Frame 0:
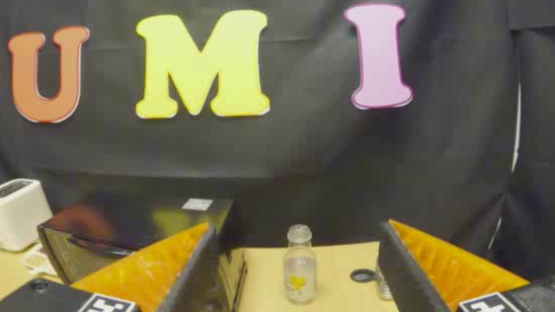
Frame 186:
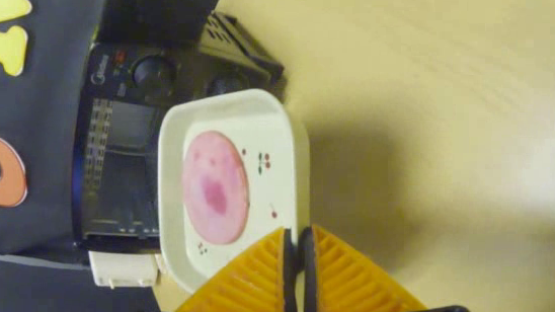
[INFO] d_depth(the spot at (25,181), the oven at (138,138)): 10 cm
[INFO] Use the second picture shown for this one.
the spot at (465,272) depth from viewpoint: 18 cm
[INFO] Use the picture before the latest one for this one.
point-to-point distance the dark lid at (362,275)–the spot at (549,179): 59 cm
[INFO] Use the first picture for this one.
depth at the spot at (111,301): 8 cm
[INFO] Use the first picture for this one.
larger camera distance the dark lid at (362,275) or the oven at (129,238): the dark lid
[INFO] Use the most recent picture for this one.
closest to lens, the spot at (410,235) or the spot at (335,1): the spot at (410,235)
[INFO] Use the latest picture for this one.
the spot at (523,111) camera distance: 15 cm
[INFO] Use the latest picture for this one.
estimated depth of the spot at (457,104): 19 cm
